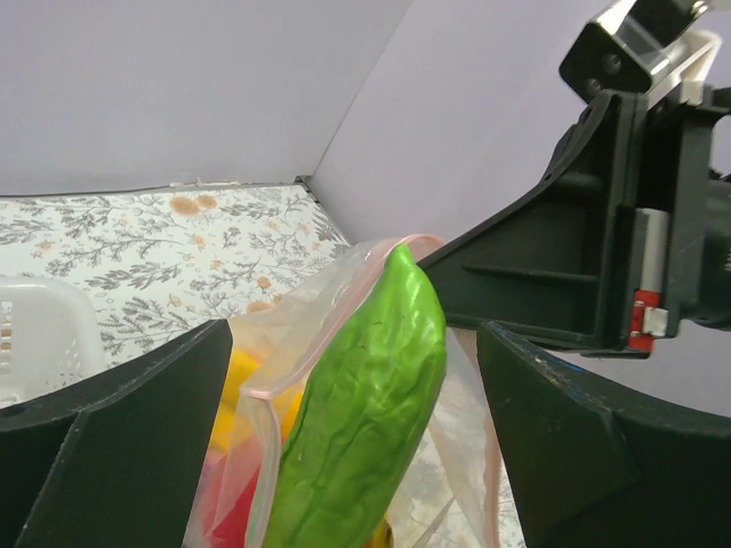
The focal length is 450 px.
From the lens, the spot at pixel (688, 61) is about 18 cm away.
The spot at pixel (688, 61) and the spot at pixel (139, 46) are 52 cm apart.
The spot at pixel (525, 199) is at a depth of 17 cm.
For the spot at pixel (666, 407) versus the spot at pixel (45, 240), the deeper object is the spot at pixel (45, 240).
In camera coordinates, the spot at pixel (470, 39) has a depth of 65 cm.
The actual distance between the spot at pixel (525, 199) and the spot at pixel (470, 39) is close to 58 cm.
